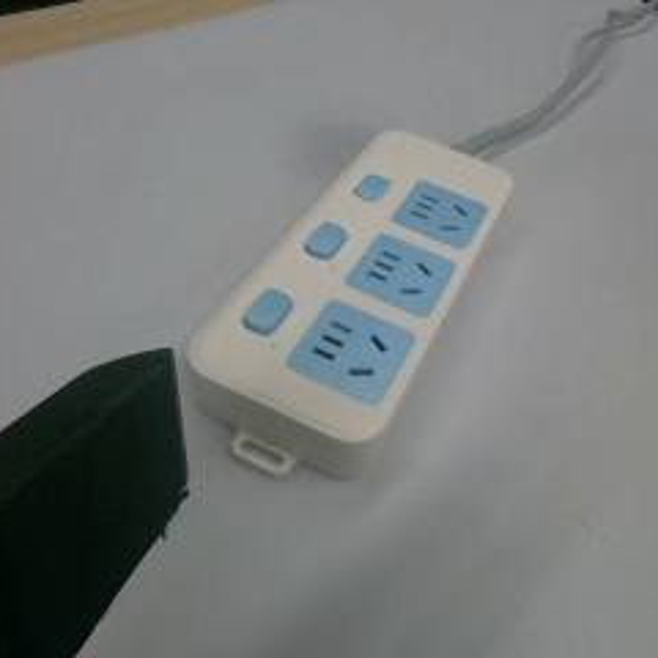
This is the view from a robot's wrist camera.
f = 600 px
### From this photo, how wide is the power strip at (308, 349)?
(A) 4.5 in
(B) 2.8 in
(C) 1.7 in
(B) 2.8 in

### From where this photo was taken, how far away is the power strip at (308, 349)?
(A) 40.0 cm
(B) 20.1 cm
(B) 20.1 cm

